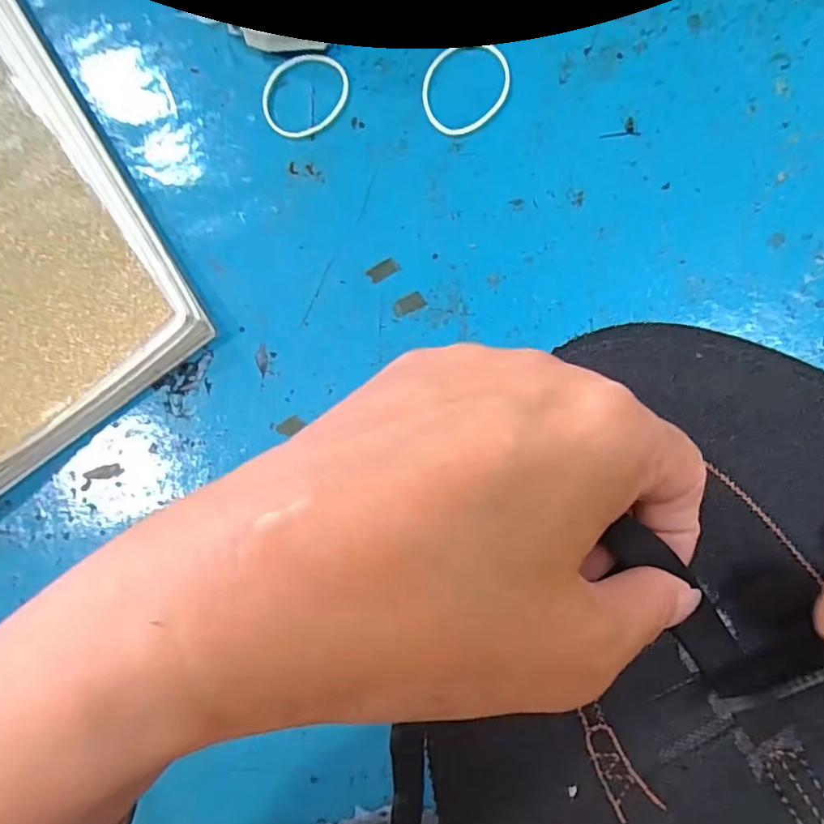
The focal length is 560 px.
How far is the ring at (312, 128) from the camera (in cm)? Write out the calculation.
Endpoints: (261, 96), (349, 96)
Actual span ~ 4.2 cm
Span in pixels = 349 - 261 = 88 px
Distance from the camera = focal length * actual span / span in pixels = 560 * 4.2 / 88 = 26.7 cm
